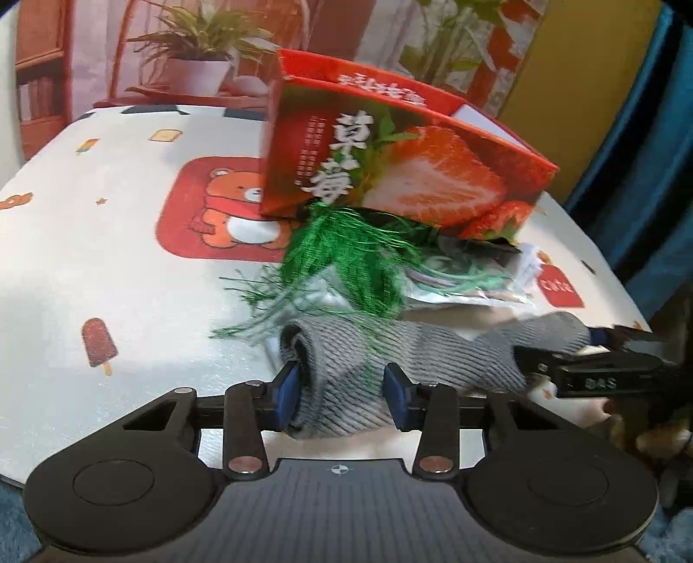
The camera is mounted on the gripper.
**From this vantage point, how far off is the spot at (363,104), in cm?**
roughly 22.0 centimetres

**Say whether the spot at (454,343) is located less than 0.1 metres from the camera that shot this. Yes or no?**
no

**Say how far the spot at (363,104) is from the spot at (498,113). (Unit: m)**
roughly 0.703 metres

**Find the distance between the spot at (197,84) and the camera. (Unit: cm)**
roughly 54.6 centimetres

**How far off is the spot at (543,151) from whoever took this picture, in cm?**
roughly 70.0 centimetres

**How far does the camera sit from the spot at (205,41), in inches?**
roughly 18.7 inches

